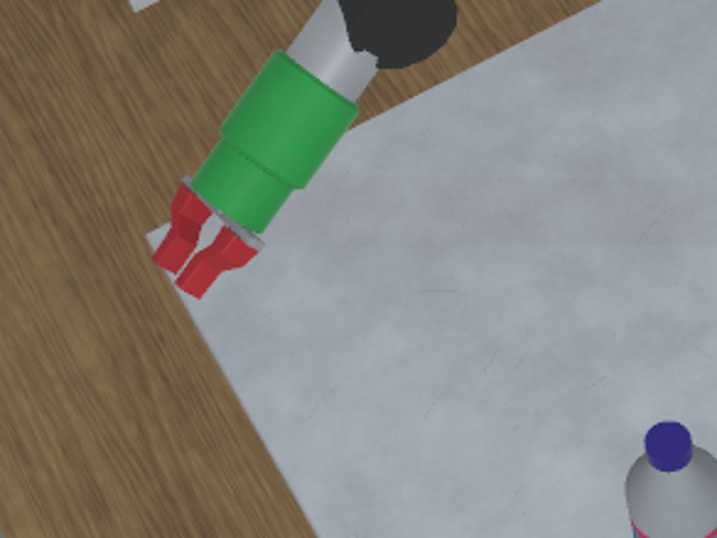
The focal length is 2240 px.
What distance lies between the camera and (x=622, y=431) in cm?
162.2

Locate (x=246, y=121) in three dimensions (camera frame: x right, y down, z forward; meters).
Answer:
(-0.069, -0.091, 1.396)

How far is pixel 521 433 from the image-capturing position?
1.64 metres

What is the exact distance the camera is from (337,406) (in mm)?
1685

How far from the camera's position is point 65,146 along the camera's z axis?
2920 mm

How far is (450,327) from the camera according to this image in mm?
1707

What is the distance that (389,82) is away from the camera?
9.431 feet

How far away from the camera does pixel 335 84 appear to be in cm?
139.4

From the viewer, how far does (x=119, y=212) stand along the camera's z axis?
2837mm
